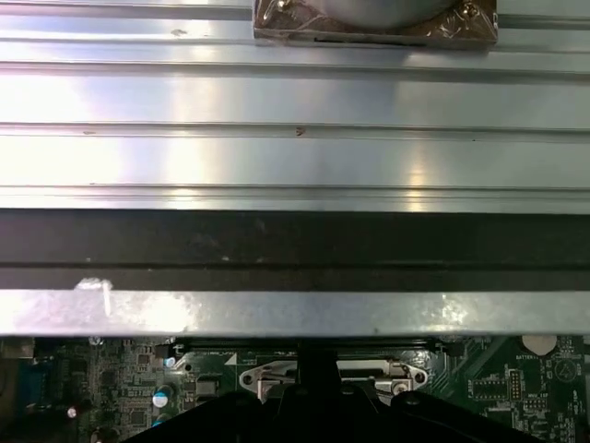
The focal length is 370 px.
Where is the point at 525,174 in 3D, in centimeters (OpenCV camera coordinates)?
(15.6, -3.4, 24.3)

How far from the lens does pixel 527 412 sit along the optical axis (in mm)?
201

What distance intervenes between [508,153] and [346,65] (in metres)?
0.124

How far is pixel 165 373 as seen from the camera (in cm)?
19.5

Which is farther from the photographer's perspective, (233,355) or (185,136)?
(185,136)

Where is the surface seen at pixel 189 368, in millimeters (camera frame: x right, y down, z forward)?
(-55, 77, 195)

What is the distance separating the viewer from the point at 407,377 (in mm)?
197

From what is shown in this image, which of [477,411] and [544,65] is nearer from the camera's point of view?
[477,411]

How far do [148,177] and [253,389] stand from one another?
14.3cm

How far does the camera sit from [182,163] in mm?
235

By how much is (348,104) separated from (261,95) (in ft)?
0.188

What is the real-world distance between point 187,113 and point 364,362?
0.185m

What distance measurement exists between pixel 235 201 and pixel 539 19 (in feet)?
0.793

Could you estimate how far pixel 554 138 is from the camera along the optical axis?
246mm

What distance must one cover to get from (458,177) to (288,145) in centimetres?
11.5

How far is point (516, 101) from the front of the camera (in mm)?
245

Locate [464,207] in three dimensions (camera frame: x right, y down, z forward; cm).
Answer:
(11.3, -1.2, 23.9)

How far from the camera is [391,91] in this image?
24.2 cm

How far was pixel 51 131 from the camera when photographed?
23.1 centimetres

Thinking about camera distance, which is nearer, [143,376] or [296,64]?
[143,376]

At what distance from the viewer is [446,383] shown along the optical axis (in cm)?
20.1
